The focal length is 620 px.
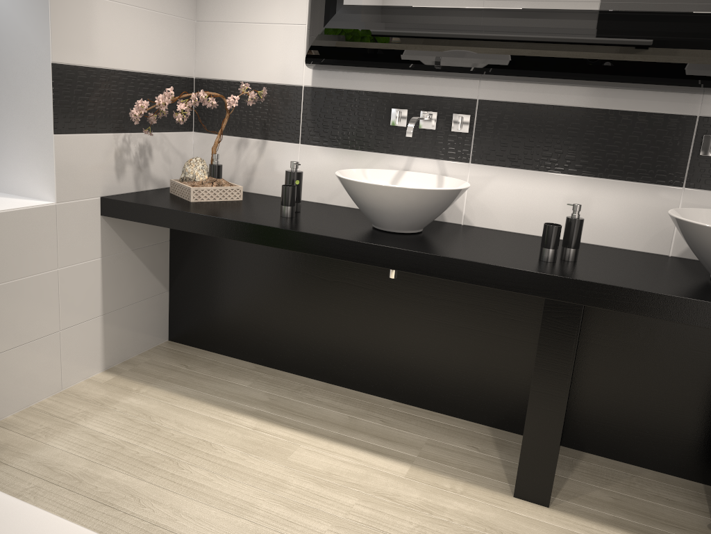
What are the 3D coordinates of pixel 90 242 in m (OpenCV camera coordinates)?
(-1.18, -0.02, 2.74)

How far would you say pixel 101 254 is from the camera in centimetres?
282

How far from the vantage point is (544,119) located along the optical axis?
2587 mm

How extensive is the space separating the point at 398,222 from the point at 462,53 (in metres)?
0.72

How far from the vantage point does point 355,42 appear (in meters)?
2.61

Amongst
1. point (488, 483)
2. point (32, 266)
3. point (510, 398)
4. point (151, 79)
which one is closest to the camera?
point (488, 483)

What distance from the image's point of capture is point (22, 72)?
2481mm

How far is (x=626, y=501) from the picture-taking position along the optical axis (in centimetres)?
227

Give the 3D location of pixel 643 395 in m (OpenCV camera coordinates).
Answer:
(1.15, 0.59, 2.45)

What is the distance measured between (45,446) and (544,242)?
2003 millimetres

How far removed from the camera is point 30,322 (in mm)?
2516

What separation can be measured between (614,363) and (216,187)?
1.89m

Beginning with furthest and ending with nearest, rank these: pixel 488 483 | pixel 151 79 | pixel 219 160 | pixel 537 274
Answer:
1. pixel 219 160
2. pixel 151 79
3. pixel 488 483
4. pixel 537 274

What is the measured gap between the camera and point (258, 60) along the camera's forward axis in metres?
3.06

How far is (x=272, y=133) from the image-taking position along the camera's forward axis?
10.2ft

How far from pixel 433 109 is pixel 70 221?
1.65 metres

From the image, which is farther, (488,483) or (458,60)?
(458,60)

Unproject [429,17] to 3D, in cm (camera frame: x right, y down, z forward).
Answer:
(29, -91, 245)

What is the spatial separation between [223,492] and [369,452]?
603 mm

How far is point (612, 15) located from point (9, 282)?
2467 millimetres

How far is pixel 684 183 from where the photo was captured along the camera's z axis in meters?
2.43

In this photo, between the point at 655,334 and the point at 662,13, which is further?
the point at 655,334
